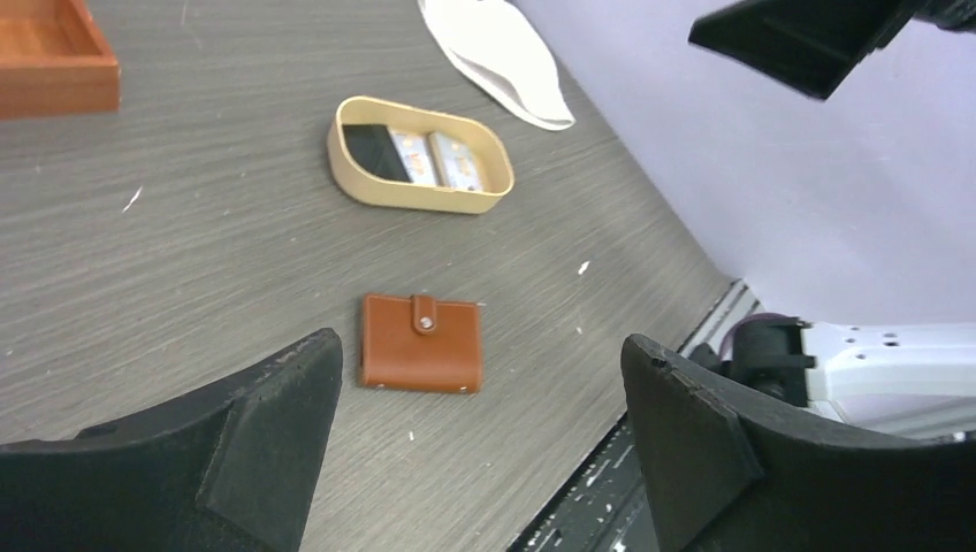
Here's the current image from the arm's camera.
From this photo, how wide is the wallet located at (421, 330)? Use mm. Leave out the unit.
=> 101
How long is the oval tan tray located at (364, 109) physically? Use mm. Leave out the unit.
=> 194
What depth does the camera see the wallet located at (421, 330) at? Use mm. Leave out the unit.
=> 409
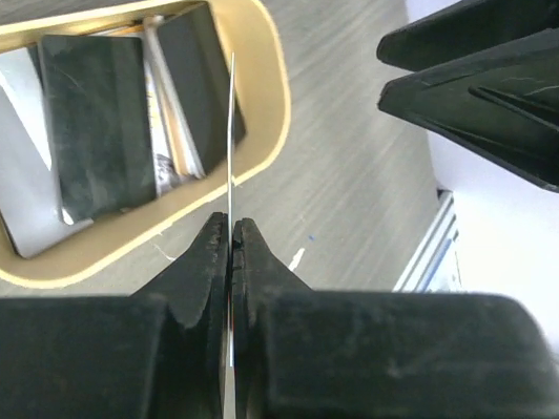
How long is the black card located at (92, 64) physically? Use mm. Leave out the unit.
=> 83
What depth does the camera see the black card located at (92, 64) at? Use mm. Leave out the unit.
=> 209
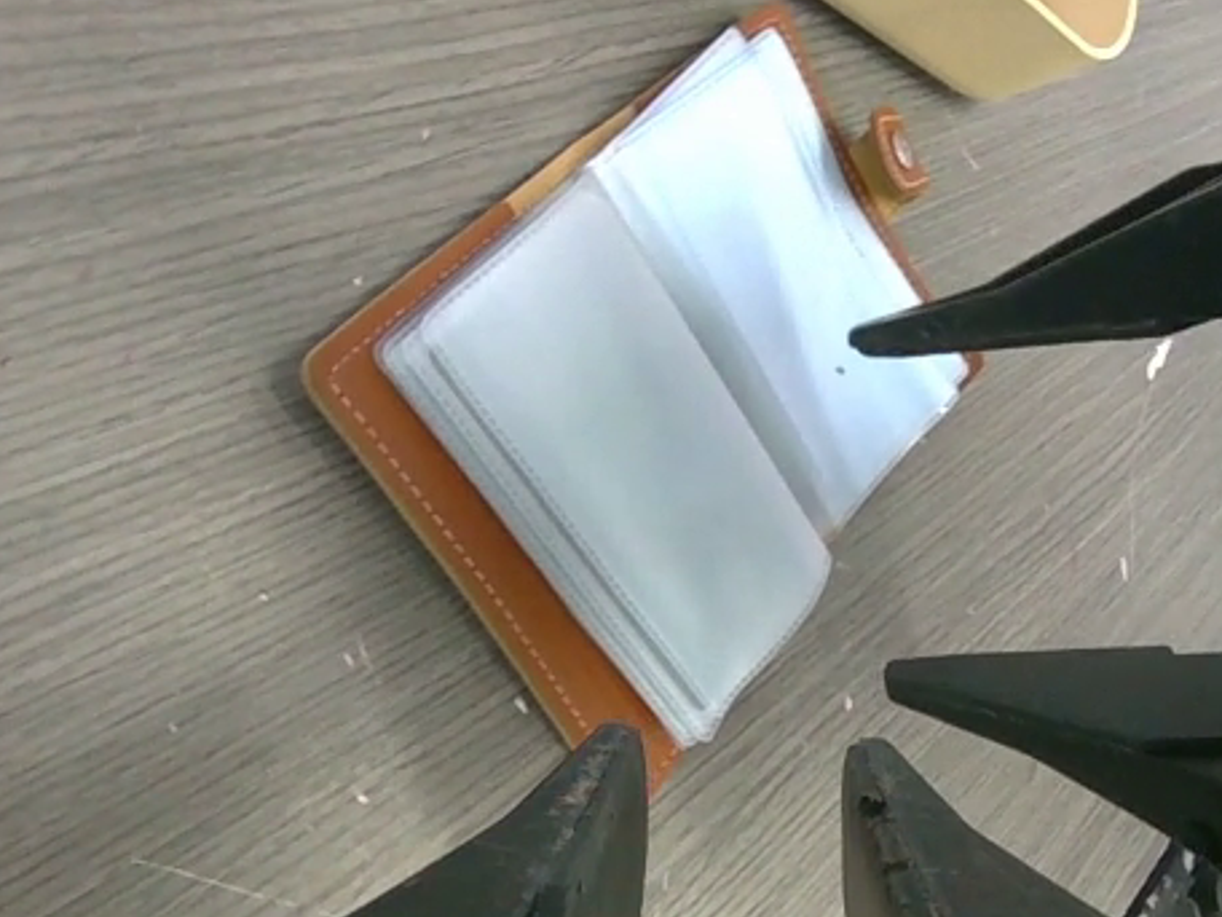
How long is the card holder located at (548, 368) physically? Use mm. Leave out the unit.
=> 96
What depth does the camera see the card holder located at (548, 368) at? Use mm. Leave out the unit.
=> 205
